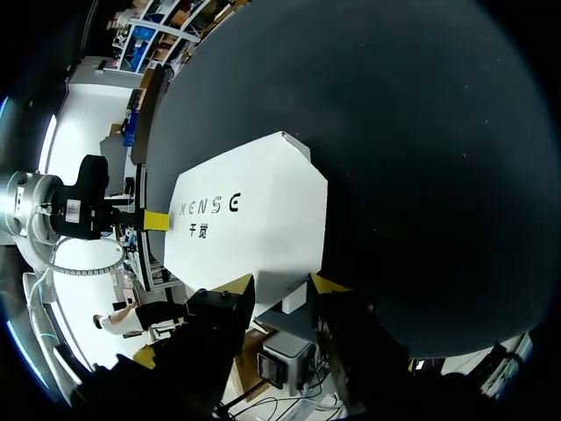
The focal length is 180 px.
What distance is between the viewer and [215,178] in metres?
0.175

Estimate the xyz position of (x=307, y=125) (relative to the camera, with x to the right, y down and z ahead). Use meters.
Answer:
(0.023, -0.080, 0.161)

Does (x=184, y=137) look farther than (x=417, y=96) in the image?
Yes

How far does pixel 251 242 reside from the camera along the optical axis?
0.127 meters

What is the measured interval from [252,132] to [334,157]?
0.112 metres

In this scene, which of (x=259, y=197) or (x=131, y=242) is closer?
(x=259, y=197)

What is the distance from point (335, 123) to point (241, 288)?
0.476 feet

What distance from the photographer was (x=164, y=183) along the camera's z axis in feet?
1.399

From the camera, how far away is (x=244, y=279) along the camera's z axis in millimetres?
103

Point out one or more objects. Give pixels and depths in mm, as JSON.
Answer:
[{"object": "box", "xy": [254, 219], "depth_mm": 129}]

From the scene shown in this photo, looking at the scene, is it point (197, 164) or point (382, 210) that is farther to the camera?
point (197, 164)

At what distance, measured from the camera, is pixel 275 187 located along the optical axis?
5.11 inches

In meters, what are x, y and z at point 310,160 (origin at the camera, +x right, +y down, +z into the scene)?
(0.025, -0.045, 0.158)

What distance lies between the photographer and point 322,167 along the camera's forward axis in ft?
0.501

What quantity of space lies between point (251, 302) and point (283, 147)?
0.109m

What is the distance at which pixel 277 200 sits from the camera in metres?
0.126

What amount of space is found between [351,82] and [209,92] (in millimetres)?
284

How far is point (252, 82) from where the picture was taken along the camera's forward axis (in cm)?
21.0
